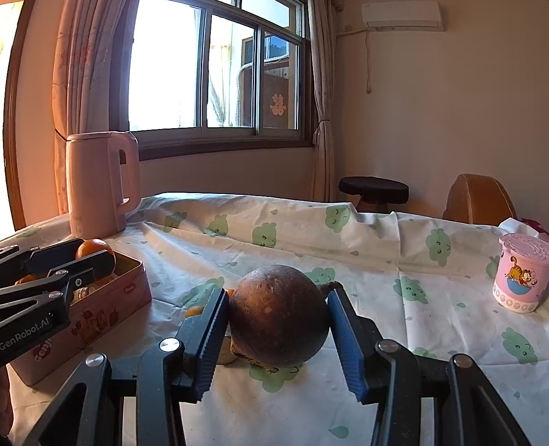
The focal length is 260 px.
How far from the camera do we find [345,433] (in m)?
0.13

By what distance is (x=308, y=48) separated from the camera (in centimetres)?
204.8

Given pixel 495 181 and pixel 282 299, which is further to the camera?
pixel 495 181

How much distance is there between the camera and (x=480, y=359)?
0.556 feet

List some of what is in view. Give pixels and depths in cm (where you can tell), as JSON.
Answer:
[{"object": "round brown fruit", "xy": [279, 317], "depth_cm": 9.7}, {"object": "tin", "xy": [110, 308], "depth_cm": 22.2}, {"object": "pink cartoon cup", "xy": [524, 278]}]

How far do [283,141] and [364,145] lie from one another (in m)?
0.88

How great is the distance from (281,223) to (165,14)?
61.19 inches

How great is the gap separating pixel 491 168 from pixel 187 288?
2479mm

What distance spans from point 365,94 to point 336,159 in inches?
28.90

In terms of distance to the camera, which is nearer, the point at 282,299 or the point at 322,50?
the point at 282,299

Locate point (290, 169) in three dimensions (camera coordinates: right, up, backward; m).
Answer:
(0.135, 0.453, -2.185)

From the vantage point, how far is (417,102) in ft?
6.40

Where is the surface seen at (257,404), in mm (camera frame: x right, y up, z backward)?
(-13, -134, -160)

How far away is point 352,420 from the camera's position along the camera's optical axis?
0.14 metres

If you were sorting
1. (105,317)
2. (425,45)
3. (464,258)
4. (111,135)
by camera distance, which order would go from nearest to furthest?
(105,317), (464,258), (111,135), (425,45)

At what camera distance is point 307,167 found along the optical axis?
2374 mm

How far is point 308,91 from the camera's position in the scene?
2.20m

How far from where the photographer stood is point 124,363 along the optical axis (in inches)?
2.59
